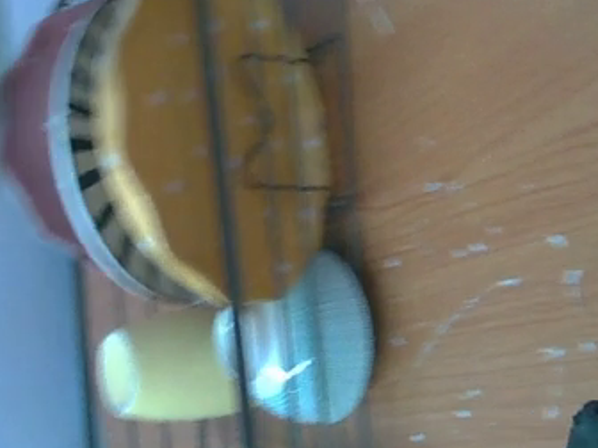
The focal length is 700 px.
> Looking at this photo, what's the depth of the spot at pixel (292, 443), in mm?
Approx. 513 mm.
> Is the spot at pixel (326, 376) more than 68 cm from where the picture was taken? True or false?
False.
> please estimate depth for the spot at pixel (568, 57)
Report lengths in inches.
Approx. 12.8 in.
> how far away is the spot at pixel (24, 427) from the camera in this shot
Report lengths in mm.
Approx. 877 mm.
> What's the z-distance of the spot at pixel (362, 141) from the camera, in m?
Approx. 0.440 m.
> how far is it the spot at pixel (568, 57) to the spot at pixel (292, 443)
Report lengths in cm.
Approx. 32.6 cm.
